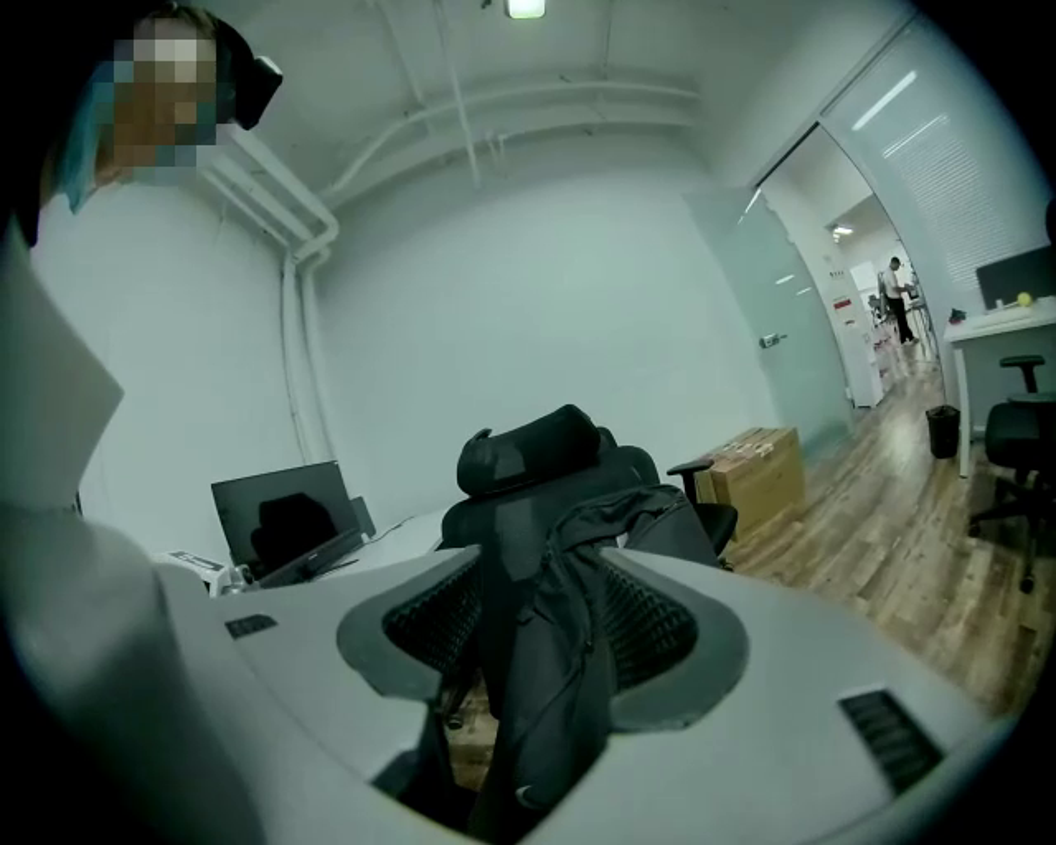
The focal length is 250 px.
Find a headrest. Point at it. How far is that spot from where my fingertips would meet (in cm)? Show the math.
Where the fingertips would meet: pixel (516, 544), depth ≈ 10.7 cm
Headrest: pixel (558, 444), depth ≈ 61.3 cm
Ahead = object depth - fingertip depth = 61.3 - 10.7 = 50.6 cm
Right of the fingertips ≈ 7.3 cm
Down from the fingertips ≈ -0.8 cm
Straight-line distance = sqrt(ahead^2 + right^2 + down^2) = sqrt(50.6^2 + 7.3^2 + (-0.8)^2) = 51.1 cm
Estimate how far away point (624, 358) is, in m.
1.630
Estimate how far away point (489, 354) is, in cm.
162.4
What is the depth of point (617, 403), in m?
1.626
